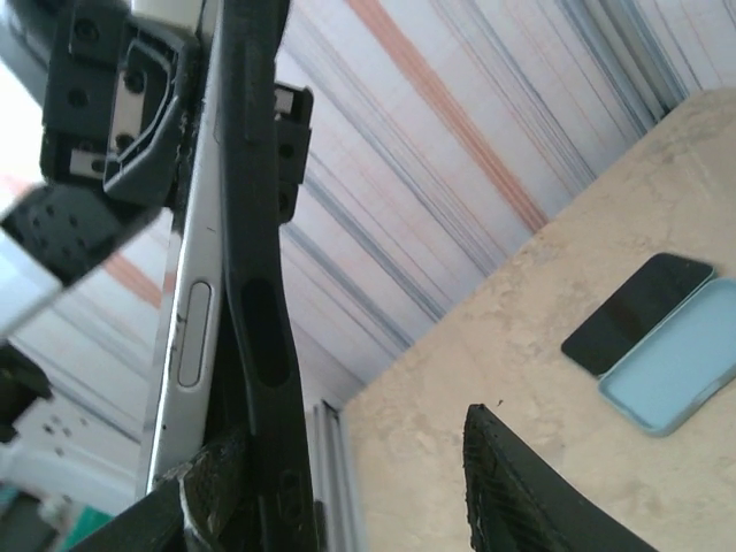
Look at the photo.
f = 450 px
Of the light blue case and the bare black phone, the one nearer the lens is the light blue case.
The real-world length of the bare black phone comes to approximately 0.147 m.
